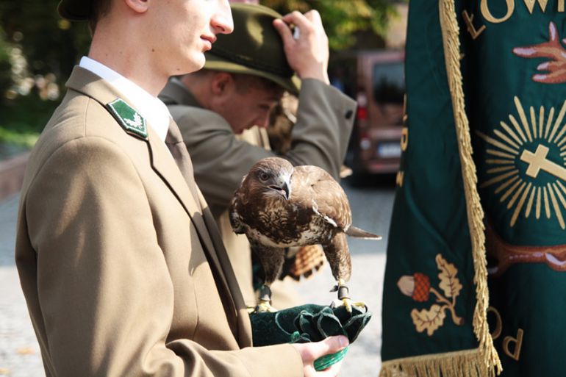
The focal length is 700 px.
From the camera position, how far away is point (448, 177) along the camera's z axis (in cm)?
211

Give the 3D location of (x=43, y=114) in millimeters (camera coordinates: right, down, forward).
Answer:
(-6111, -1890, 17719)

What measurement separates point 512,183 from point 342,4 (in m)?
15.5

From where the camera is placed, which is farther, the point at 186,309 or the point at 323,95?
the point at 323,95

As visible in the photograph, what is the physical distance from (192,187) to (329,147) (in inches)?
27.8

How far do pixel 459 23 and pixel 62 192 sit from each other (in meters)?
1.37

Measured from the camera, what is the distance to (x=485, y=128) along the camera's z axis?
2117 mm

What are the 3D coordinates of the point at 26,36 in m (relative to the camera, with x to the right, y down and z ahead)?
(-7.52, -4.47, 20.44)

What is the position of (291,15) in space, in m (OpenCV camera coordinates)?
(0.03, -0.59, 2.39)

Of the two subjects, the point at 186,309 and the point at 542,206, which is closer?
the point at 186,309

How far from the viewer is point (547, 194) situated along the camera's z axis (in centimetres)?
204

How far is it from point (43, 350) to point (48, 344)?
19 cm

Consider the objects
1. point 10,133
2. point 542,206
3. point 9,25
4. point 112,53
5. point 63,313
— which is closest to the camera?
point 63,313

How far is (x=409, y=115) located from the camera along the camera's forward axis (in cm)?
217

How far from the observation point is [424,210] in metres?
2.16

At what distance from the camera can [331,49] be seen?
2030cm

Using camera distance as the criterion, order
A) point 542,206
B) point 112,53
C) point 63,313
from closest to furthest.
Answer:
point 63,313
point 112,53
point 542,206

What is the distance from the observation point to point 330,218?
1.69m

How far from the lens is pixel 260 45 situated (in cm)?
238

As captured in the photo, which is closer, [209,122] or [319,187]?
[319,187]

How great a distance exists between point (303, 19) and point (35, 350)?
3.92 metres

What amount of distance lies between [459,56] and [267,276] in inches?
35.0

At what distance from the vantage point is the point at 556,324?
6.71ft
